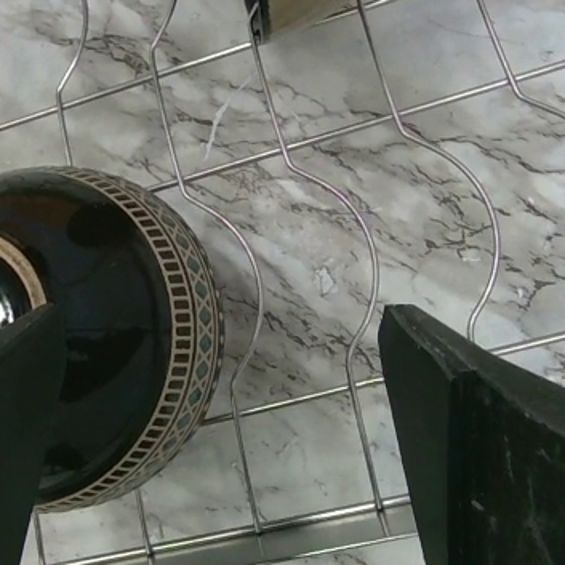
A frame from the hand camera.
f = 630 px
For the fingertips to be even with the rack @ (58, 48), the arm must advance 6.8 in.
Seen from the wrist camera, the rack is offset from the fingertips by 3.1 in to the left.
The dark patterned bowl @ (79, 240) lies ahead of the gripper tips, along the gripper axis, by 1.2 in.
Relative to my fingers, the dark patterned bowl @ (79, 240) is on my left.
